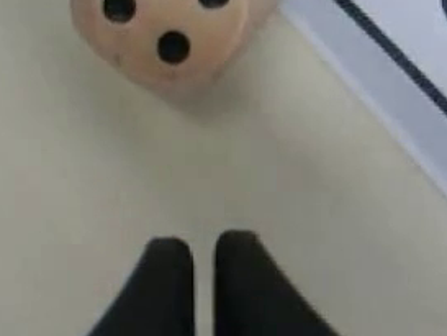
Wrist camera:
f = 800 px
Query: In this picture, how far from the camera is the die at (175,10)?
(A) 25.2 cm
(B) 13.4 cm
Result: (B)
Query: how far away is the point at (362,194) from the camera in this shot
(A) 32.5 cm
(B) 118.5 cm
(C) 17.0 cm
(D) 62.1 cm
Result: (C)
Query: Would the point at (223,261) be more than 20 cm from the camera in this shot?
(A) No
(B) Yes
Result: (A)
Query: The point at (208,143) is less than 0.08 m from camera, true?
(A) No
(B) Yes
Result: (A)
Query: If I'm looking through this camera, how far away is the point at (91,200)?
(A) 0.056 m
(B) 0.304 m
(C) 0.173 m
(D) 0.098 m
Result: (C)
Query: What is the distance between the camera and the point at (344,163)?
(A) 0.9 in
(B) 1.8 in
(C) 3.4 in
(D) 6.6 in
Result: (D)
